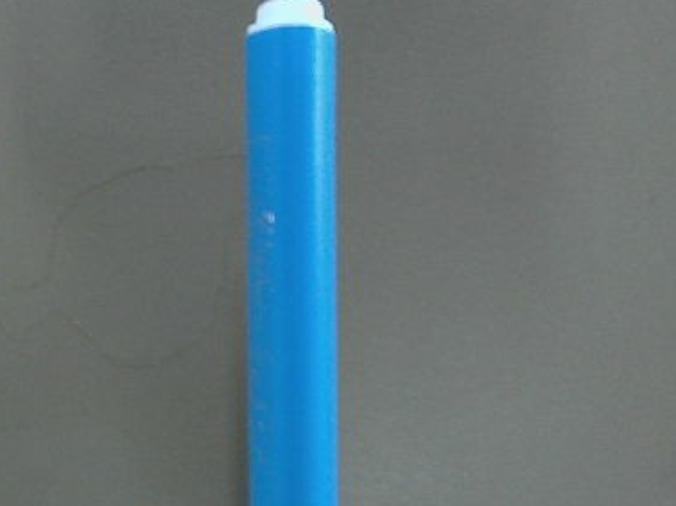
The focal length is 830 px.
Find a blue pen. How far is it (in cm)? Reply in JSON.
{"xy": [289, 36], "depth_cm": 12.9}
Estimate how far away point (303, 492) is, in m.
0.14
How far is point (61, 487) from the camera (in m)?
0.29
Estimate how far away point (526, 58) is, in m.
0.28
